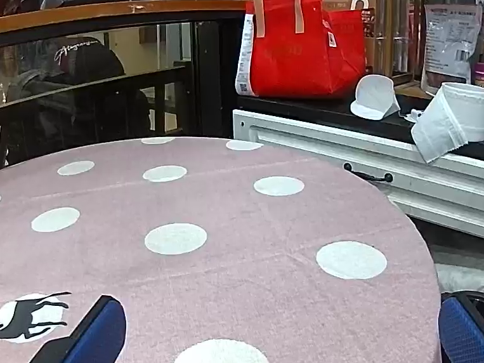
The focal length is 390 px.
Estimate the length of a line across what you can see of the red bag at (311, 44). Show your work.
Real size ≈ 30.6 cm
Edge pixels: (244, 34), (365, 52)
Size in pixels = √((365 - 244)² + (52 - 34)²) = 122 px
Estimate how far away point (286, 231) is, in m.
0.444
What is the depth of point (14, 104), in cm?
103.9
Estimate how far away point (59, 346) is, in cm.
8.2
